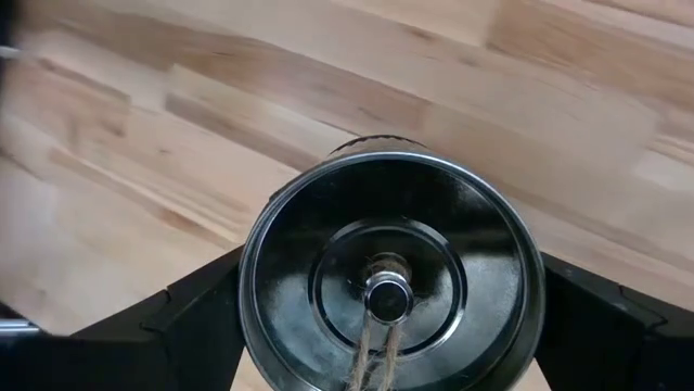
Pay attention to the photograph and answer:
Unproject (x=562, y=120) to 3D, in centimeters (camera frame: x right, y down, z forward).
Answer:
(14.1, -5.1, 23.5)

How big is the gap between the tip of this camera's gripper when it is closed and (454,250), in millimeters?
28

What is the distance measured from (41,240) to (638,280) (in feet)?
1.95

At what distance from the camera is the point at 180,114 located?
1.080ft

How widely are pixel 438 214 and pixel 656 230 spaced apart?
22.9 centimetres

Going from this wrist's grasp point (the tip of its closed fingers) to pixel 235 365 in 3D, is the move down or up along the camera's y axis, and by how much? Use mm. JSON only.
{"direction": "down", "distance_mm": 23}

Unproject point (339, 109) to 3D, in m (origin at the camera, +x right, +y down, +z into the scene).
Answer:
(-0.010, -0.070, 0.281)

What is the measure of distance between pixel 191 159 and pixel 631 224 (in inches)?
14.08

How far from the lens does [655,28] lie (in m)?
0.21

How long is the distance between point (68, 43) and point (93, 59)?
1.44 inches

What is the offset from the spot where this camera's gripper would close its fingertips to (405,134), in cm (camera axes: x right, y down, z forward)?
(2.9, -6.6, 15.9)

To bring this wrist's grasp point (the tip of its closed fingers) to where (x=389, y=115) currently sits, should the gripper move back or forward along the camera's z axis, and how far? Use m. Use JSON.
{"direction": "forward", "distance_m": 0.160}

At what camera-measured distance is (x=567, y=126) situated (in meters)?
0.23

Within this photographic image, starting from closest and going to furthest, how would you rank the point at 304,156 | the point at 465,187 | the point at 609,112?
the point at 465,187 < the point at 609,112 < the point at 304,156

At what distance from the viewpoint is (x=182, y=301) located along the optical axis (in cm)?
6.7

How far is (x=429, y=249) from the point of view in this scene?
0.09 m

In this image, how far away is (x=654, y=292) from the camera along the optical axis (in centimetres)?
23.3

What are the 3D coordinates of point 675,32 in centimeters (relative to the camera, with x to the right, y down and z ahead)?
(19.4, -9.9, 21.0)

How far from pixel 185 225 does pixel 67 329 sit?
0.24 m

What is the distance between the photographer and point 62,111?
37.6 centimetres

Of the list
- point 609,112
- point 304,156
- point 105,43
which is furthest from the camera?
point 105,43

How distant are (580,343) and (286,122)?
0.26 m

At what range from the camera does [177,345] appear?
0.203 feet

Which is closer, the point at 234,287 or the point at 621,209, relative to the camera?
the point at 234,287

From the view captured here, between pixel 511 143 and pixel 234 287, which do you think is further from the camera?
pixel 511 143

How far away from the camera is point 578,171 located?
236 millimetres

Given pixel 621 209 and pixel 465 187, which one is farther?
pixel 621 209
